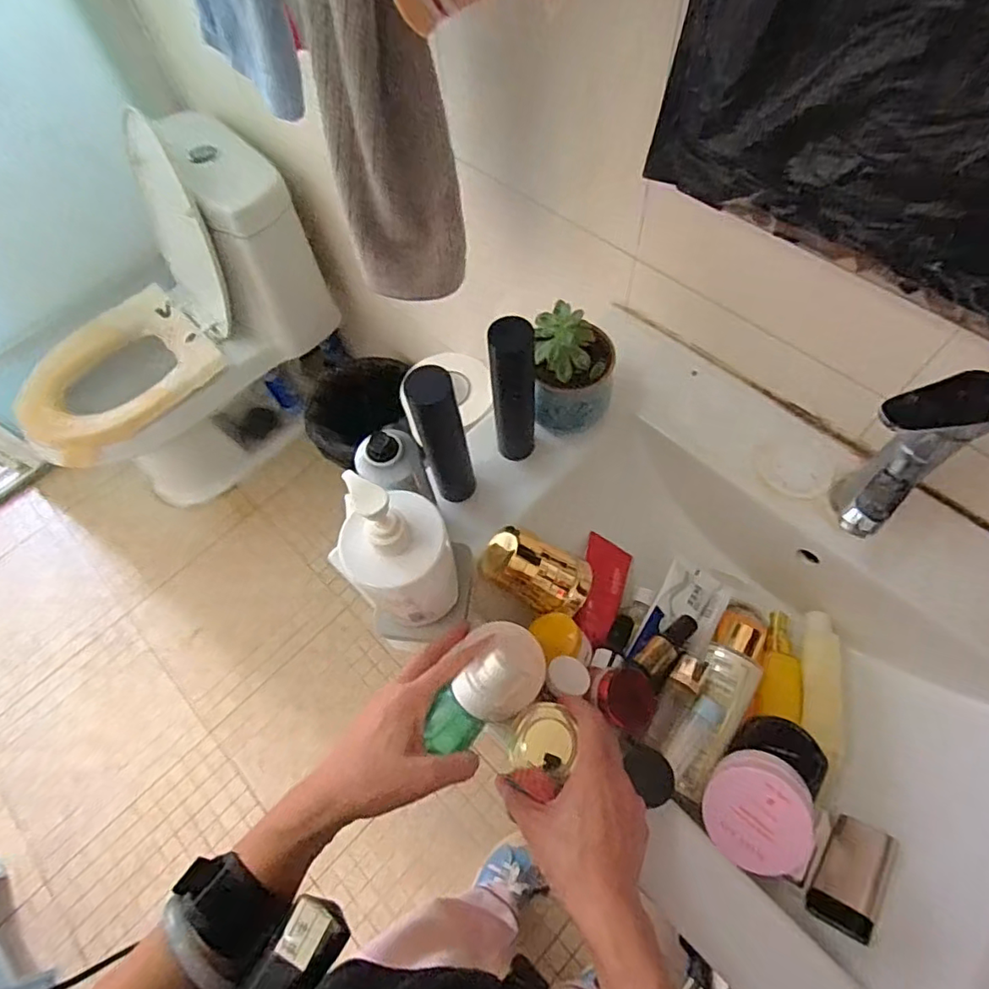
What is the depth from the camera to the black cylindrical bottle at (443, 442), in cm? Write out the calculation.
Edge pixels: (422, 365), (455, 503)
Actual size across the line of sight ~ 13.5 cm
Apparent size = sqrt((455 - 422)**2 + (503 - 365)**2) = 142 px
Focal length ~ 570 px
Depth = focal length * actual size / apparent size = 570 * 13.5 / 142 = 54.2 cm
